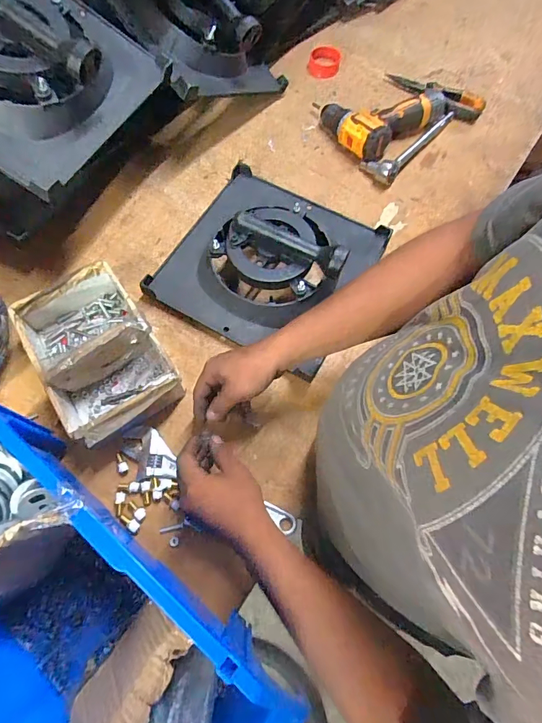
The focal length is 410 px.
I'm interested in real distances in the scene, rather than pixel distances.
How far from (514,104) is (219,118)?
0.613 metres

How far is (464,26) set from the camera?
0.929 m

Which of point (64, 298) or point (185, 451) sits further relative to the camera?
point (64, 298)

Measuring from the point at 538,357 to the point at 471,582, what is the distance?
0.398 feet

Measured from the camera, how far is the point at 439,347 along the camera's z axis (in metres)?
0.313

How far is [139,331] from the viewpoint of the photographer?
0.533 meters

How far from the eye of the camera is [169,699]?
1.388 feet

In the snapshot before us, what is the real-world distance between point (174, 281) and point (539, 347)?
0.520 m

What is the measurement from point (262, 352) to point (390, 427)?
0.678 feet

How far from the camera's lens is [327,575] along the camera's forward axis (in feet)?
1.303

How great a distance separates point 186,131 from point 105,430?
1.999ft

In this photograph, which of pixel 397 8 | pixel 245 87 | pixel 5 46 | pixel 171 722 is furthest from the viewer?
pixel 397 8

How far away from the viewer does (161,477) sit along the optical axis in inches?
21.19

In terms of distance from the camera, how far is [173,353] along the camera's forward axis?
615mm

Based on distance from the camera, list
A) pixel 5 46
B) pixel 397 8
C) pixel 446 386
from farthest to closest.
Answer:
1. pixel 397 8
2. pixel 5 46
3. pixel 446 386

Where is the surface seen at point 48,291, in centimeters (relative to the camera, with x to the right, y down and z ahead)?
(-30.9, -9.7, 55.6)

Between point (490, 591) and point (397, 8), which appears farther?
point (397, 8)

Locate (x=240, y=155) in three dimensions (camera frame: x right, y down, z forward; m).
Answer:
(-0.060, -0.390, 0.767)

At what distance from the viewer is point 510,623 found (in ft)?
0.610

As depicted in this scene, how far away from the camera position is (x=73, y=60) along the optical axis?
0.473 metres

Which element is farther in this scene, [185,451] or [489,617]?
[185,451]

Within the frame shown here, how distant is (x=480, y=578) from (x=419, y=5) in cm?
125.6

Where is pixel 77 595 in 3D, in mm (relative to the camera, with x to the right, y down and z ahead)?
(-228, 274, 481)
